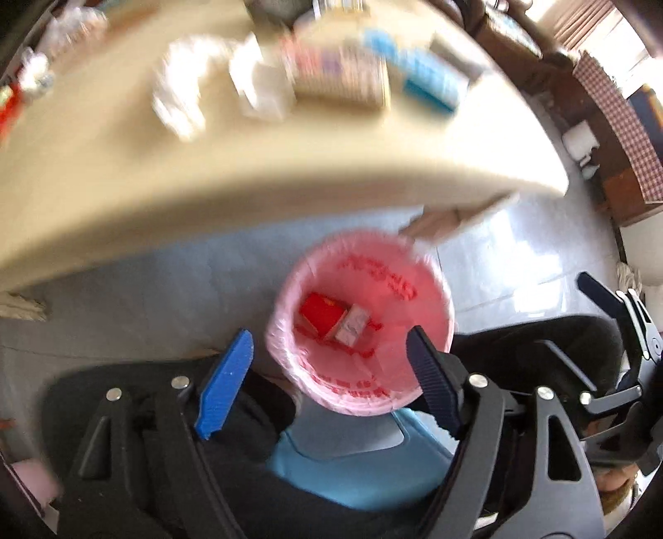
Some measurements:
Can you see whether the spot at pixel (352, 76) or the spot at pixel (284, 326) is farther from the camera? Format: JSON
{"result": "spot at pixel (284, 326)"}
Depth to the spot at pixel (337, 264), please. Give it in mm. Format: JSON
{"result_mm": 436}
How long would a straight line from the spot at pixel (352, 76) to the spot at pixel (284, 326) be? Give it in mm. Format: JSON
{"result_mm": 282}
Along the viewing direction, how far away is the spot at pixel (442, 142)? Give it in mm. Format: JSON
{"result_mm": 168}
Of the two, the spot at pixel (301, 122) and the spot at pixel (363, 197), which is closest to the camera? Format: JSON
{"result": "spot at pixel (301, 122)"}
Where along the depth axis is the spot at pixel (223, 66), counting from the camera? Give it in mm. Format: JSON
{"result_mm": 147}
